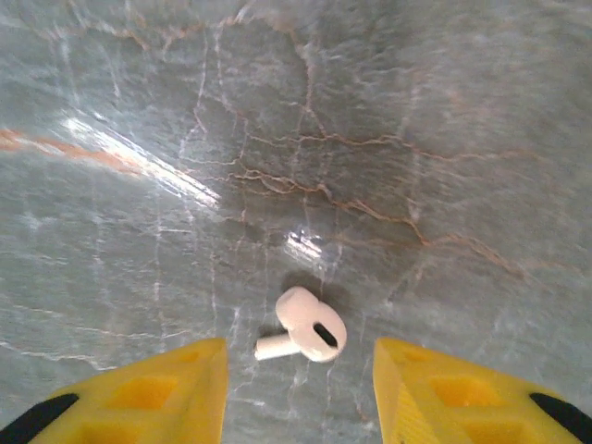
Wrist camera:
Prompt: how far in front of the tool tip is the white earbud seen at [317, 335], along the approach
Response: 10 millimeters

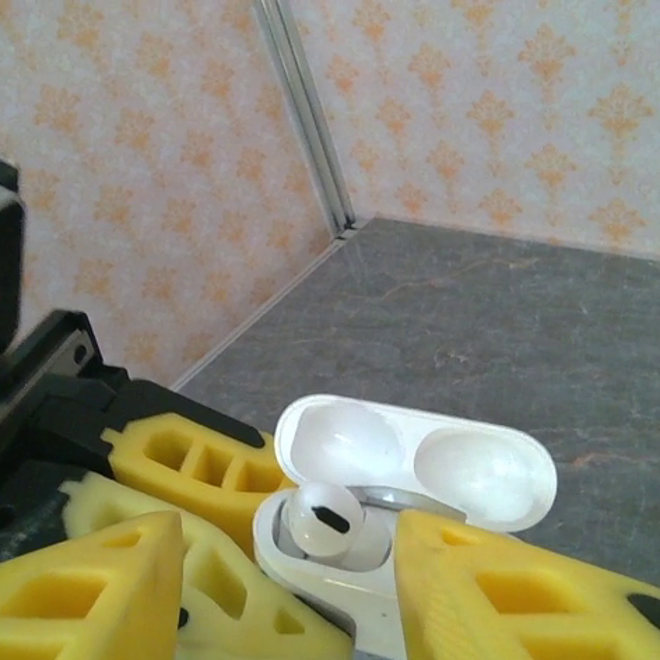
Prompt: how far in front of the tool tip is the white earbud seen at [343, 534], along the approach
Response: 11 millimeters

